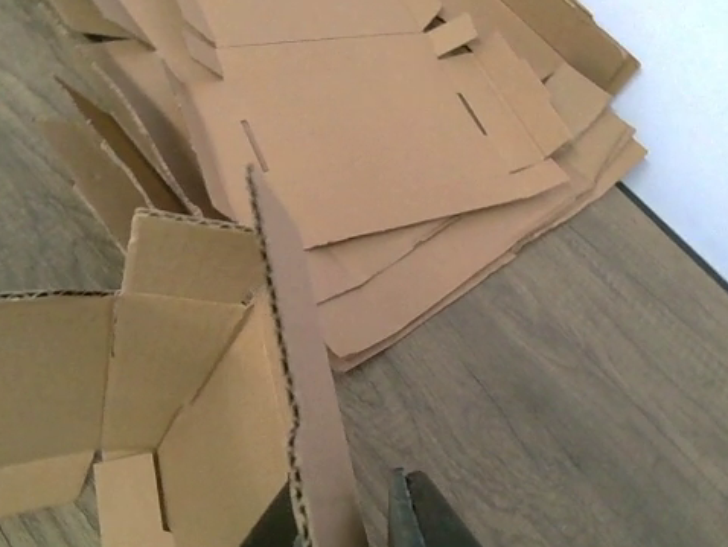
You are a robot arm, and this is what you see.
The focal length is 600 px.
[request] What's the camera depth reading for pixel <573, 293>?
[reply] Roughly 461 millimetres.
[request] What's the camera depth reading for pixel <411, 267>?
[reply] Roughly 415 millimetres.
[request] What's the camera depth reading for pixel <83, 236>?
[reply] Roughly 360 millimetres.
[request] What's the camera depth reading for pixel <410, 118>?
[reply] Roughly 484 millimetres.
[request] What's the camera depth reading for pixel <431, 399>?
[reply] Roughly 377 millimetres.
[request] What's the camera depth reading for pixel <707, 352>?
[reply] Roughly 472 millimetres.
